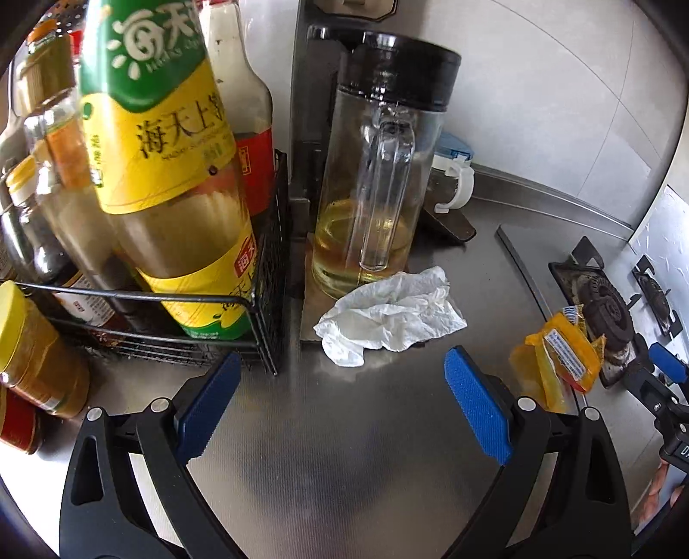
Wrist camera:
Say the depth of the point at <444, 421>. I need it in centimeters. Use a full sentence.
The camera is separated from the point at <444, 421> by 16.5 centimeters.

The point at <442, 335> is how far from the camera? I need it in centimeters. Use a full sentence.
Along the camera's viewing axis, the point at <442, 335> is 21.0 centimeters out.

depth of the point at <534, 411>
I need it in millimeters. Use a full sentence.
Along the camera's viewing axis, the point at <534, 411> is 59 millimeters out.

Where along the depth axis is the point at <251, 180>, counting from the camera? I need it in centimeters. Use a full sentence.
In camera coordinates, the point at <251, 180> has a depth of 14.9 centimeters.

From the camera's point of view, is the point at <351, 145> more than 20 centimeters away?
no

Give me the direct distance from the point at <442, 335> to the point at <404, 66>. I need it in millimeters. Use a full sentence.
A straight line from the point at <442, 335> to the point at <404, 66> would be 196 millimeters long.

